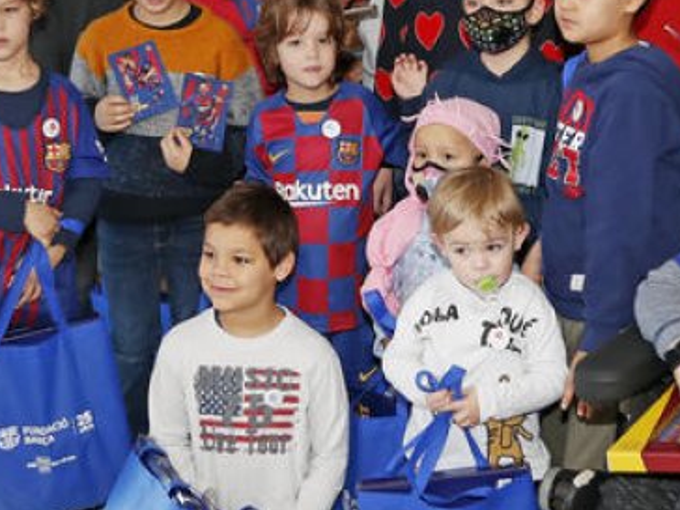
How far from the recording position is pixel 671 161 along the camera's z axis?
261 centimetres

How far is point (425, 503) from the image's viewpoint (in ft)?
8.55

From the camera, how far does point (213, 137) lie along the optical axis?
10.5 feet

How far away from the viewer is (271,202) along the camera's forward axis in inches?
111

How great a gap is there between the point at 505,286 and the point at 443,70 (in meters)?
0.47

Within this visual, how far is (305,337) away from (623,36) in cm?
76

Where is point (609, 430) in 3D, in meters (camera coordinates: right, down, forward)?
(0.47, 0.30, 2.80)

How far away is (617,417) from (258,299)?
644 mm

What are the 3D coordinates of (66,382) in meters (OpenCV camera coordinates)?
(-0.53, 0.24, 3.08)

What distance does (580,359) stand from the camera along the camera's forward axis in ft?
7.84

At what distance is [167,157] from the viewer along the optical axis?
3117 mm

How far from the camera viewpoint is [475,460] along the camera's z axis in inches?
108

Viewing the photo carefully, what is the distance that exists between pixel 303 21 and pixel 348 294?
1.76 feet

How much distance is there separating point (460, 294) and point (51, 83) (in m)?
0.97

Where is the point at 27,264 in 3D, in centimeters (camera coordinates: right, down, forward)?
(-60, 2, 304)

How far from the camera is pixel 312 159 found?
3.02m

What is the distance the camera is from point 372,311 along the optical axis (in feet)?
9.60

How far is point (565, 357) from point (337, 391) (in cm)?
40
